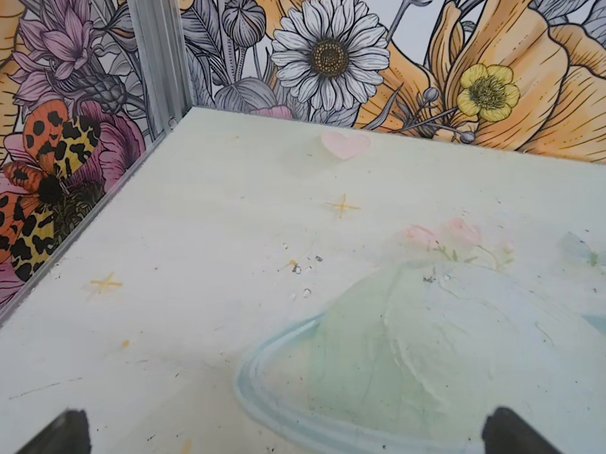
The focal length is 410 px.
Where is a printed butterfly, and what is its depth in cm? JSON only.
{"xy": [27, 223], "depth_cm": 33.7}
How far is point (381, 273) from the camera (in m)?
0.30
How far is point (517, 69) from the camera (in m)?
0.40
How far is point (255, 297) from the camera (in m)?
0.28
